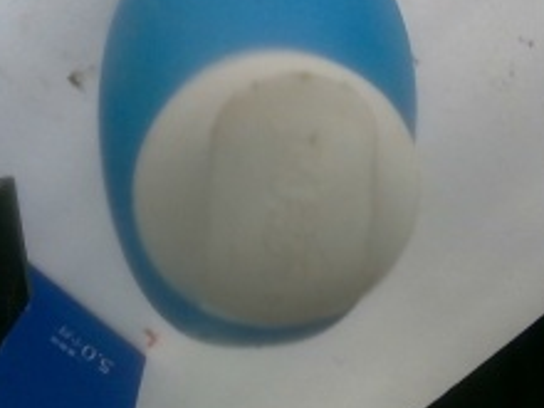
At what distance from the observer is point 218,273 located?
0.06 metres

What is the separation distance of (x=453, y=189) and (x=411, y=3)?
0.09 m

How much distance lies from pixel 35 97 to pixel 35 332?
0.10 metres

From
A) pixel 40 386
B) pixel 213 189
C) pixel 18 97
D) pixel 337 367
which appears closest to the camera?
pixel 213 189

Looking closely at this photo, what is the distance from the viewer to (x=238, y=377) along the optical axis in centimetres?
29.4

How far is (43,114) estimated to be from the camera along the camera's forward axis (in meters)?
0.23

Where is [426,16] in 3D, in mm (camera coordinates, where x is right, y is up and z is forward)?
(68, 83, 238)

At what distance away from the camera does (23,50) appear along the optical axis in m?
0.23

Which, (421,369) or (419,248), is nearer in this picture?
(419,248)

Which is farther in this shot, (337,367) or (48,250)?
(337,367)

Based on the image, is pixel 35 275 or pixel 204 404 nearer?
pixel 35 275

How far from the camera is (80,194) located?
25.0 centimetres

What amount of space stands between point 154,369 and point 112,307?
0.141 ft

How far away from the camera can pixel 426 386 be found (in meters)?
0.31

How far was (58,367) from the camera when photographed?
22.5 cm

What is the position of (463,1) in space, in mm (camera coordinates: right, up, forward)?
(84, 89, 237)

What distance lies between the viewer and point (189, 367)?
11.38 inches

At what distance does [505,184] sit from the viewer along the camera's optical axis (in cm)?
27.0

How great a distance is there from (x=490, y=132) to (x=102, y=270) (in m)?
0.20

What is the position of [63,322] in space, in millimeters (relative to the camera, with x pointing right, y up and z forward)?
(-98, -56, 248)

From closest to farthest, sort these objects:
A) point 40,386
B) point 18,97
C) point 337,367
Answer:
point 40,386 < point 18,97 < point 337,367

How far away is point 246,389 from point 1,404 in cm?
13.9

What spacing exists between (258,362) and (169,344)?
0.05 meters
